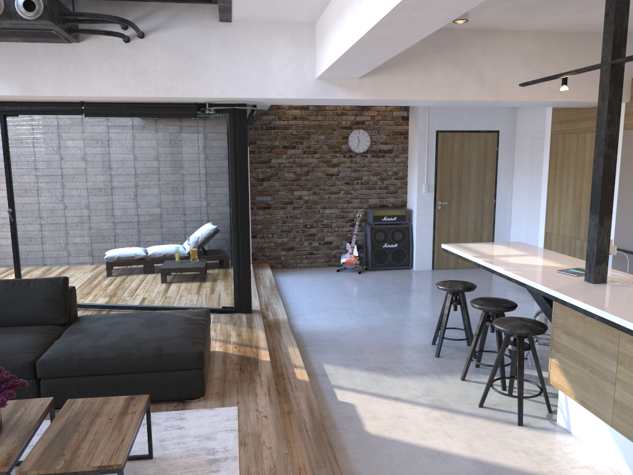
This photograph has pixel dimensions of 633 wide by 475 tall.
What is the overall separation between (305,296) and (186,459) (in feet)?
13.7

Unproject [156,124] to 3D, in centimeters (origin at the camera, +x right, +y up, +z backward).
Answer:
(-157, 119, -536)

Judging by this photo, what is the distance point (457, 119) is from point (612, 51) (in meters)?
4.85

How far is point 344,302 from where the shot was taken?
21.9 ft

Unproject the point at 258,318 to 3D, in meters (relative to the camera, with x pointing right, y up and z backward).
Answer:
(-0.57, -0.70, -5.35)

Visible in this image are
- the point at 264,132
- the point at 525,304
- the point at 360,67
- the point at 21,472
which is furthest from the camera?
the point at 264,132

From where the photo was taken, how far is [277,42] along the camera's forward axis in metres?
4.65

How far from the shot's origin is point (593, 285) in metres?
3.62

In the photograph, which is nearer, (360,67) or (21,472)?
(21,472)

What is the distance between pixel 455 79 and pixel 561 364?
8.89ft

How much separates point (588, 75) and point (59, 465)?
523 cm

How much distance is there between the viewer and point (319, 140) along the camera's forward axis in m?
8.42

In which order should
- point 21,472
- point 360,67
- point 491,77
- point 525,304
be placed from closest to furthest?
point 21,472 → point 360,67 → point 491,77 → point 525,304

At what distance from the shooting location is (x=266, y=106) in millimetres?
7603

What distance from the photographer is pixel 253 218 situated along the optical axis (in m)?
8.45

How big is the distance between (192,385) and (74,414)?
96 centimetres

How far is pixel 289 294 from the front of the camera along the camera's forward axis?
7.08 metres

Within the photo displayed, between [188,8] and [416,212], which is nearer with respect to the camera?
[188,8]

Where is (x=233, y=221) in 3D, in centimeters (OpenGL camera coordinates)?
(-81, 24, -539)

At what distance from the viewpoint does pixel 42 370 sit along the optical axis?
10.9ft

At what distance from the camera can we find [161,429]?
316cm

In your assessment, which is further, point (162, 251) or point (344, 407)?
point (162, 251)

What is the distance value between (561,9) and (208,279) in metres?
3.92
